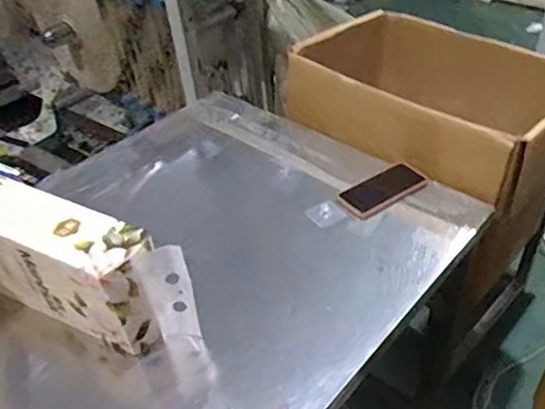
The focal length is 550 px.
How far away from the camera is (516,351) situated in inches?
61.07

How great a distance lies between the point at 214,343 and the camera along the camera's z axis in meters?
0.79

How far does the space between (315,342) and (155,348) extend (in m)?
0.22

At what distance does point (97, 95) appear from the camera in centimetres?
242.8

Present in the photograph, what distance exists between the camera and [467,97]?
132.7 centimetres

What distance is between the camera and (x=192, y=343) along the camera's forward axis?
81.2 cm

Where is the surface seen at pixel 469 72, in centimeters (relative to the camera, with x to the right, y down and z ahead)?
(47.5, -31.8, 129.8)

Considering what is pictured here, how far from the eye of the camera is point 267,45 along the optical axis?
6.067 ft

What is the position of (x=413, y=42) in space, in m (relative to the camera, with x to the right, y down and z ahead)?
(0.333, -0.381, 1.287)

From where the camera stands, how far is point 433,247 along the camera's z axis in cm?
86.9

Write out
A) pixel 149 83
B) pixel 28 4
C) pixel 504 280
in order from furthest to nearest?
pixel 28 4
pixel 149 83
pixel 504 280

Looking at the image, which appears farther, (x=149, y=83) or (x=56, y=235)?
(x=149, y=83)

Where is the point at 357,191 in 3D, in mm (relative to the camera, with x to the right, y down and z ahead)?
(157, -24, 997)

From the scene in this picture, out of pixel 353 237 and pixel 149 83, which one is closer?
pixel 353 237

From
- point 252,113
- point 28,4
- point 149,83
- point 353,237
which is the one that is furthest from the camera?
point 28,4

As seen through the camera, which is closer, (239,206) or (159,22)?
(239,206)

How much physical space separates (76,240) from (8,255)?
0.12 m

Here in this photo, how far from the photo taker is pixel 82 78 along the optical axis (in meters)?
2.44

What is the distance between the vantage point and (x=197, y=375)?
82.6cm

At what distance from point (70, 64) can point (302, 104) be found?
1.53 metres

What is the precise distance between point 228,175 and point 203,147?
0.12 meters

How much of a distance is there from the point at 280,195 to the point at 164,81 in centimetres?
112.1

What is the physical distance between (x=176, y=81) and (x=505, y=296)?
1298 millimetres
